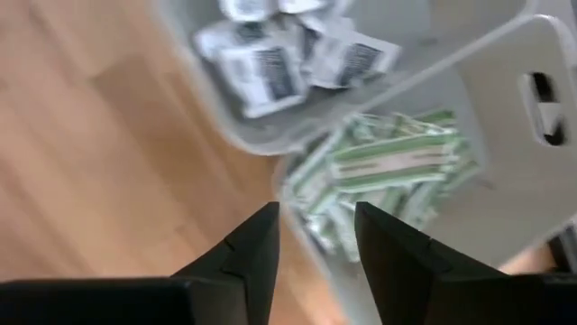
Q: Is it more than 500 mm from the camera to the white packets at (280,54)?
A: no
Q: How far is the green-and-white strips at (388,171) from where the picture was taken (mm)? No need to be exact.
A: around 219 mm
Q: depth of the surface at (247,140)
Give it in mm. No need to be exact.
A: around 140 mm
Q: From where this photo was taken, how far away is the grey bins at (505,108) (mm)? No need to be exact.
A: around 222 mm
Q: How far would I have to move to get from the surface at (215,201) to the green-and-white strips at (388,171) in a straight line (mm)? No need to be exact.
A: around 132 mm
